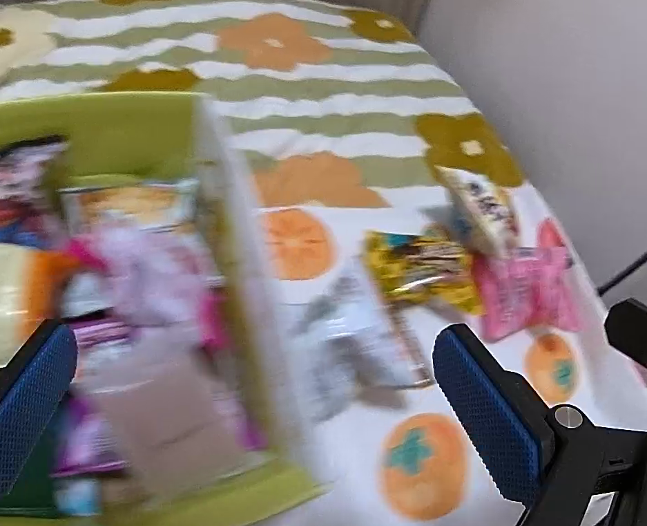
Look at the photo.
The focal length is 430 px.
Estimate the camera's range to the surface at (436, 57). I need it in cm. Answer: About 132.0 centimeters.
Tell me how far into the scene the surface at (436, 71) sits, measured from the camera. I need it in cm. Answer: Close to 106.7 centimeters.
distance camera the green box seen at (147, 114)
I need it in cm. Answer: Approximately 31.6 centimeters.
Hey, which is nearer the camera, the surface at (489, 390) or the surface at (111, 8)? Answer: The surface at (489, 390), by the look of it.
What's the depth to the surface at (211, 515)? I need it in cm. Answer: Looks like 17.9 centimeters.
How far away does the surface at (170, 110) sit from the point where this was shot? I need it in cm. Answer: Looks like 32.1 centimeters.
